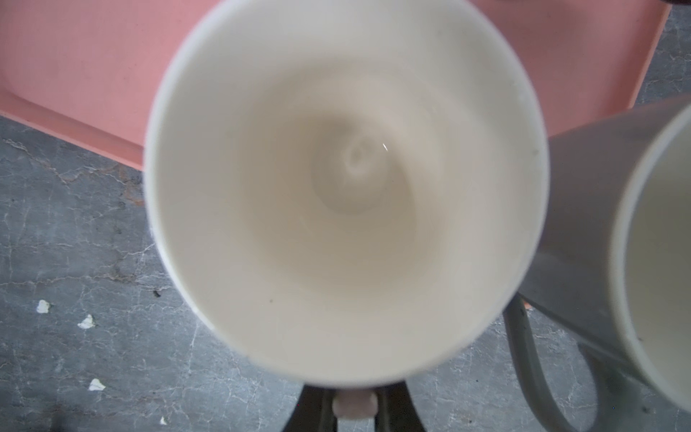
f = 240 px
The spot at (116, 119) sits 0.152 m from the camera.
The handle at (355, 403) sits 0.065 m from the camera.
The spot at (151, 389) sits 0.165 m from the camera.
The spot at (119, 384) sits 0.164 m from the camera.
